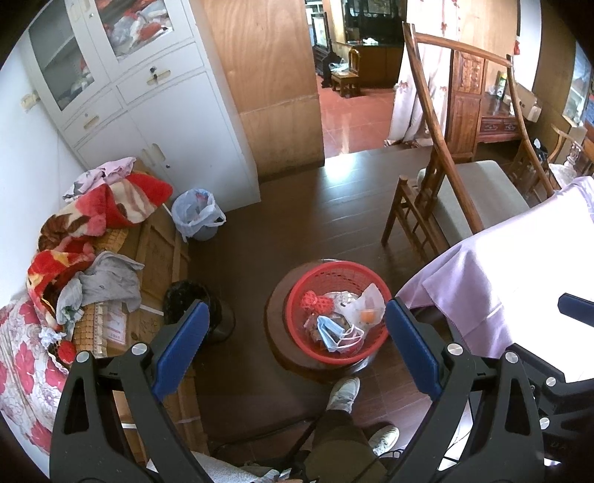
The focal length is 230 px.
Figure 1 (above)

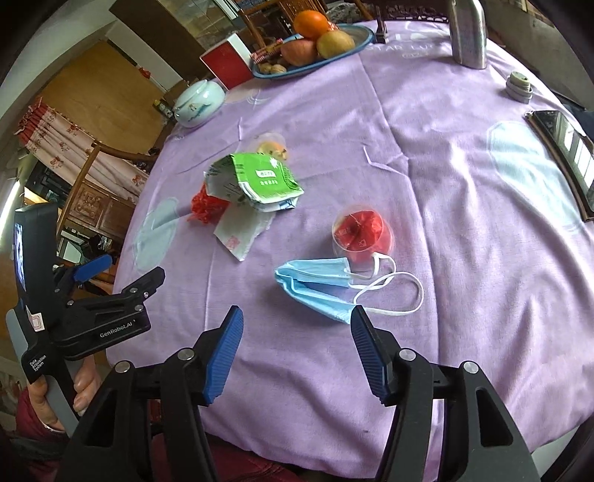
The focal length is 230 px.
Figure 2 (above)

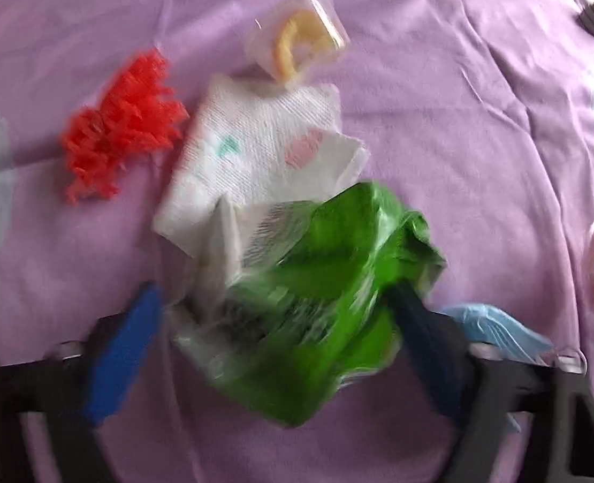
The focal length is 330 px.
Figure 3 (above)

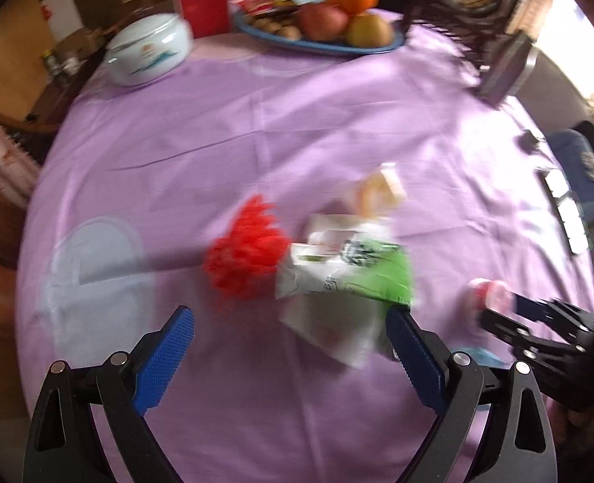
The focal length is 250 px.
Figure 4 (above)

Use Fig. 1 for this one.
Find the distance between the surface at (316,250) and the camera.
115.5 cm
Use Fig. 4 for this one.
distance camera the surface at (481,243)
20.9 cm
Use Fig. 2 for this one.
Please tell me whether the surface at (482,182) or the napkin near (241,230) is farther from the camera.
the napkin near (241,230)
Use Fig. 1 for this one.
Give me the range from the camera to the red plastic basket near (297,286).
44.9 cm
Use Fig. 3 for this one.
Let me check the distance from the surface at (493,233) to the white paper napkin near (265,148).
13.2 cm
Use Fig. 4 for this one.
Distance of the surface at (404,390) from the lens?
16.0 cm
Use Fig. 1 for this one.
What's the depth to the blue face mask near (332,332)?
42.3 cm
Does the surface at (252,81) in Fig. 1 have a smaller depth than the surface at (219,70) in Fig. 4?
nope
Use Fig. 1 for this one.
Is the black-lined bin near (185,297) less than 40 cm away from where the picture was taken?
nope
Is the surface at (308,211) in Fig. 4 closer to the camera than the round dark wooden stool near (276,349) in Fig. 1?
yep
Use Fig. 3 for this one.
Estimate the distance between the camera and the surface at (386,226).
10.0 cm
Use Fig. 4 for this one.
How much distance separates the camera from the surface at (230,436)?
13.9 cm
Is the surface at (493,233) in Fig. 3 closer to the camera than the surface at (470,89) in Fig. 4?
yep
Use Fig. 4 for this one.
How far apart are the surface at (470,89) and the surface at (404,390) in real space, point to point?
50.5 cm
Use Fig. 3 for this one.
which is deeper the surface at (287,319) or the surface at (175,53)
the surface at (175,53)
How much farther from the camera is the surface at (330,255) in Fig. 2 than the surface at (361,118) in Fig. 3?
4.3 cm
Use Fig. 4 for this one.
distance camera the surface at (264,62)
27.9 cm
